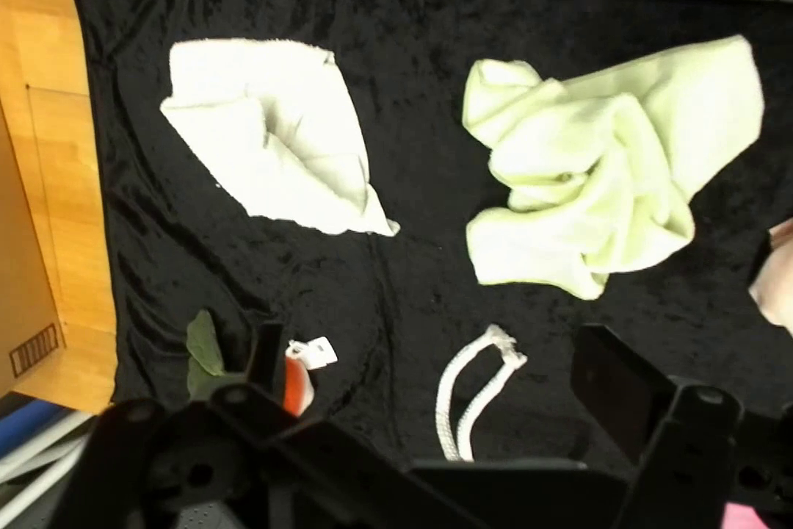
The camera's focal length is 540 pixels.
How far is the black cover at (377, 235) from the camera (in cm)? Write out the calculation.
True size ≈ 65.8 cm
Edge pixels: (107, 235), (763, 235)
Apparent size = 763 - 107 = 656 px
Depth = focal length · true size / apparent size = 540 · 65.8 / 656 = 54.2 cm
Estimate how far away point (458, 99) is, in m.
0.478
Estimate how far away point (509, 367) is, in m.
0.561
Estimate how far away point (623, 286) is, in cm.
50.0
